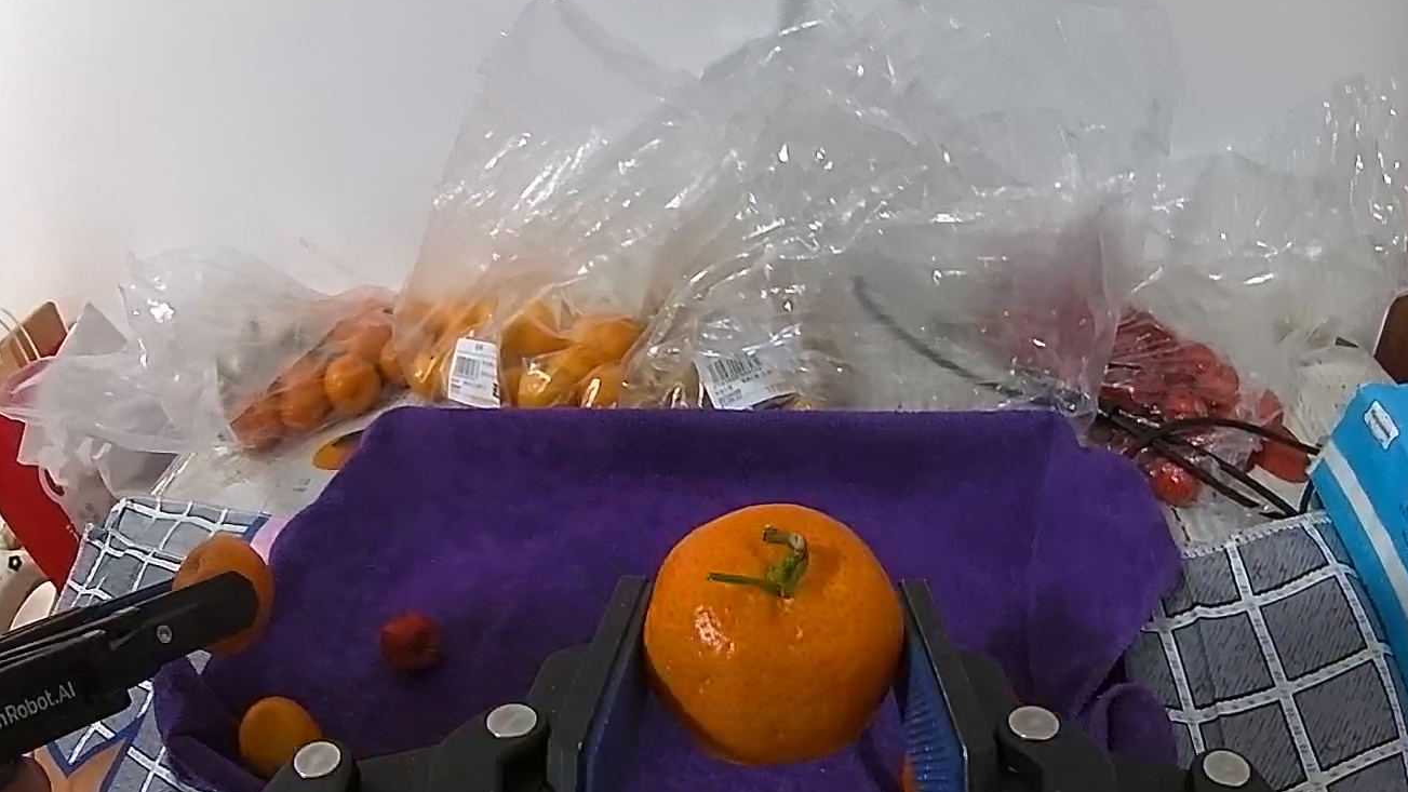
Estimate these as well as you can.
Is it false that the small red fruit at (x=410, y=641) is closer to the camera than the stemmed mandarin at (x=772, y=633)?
yes
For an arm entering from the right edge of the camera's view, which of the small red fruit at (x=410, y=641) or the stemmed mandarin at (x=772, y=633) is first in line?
the stemmed mandarin
